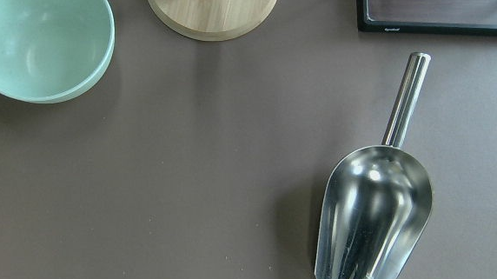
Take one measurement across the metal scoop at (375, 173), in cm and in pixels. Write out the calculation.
Real span ≈ 8.6 cm
Edge pixels: (336, 166), (430, 184)
Span in the image = √((430 − 336)² + (184 − 166)²) = 96 px
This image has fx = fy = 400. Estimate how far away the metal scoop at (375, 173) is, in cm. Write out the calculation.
Depth = focal length × real span / span in the image = 400 × 8.6 / 96 = 35.8 cm
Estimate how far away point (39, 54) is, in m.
0.416
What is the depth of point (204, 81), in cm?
42.4
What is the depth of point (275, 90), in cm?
42.4
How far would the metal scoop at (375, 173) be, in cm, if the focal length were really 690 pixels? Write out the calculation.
Depth = focal length × real span / span in the image = 690 × 8.6 / 96 = 61.8 cm
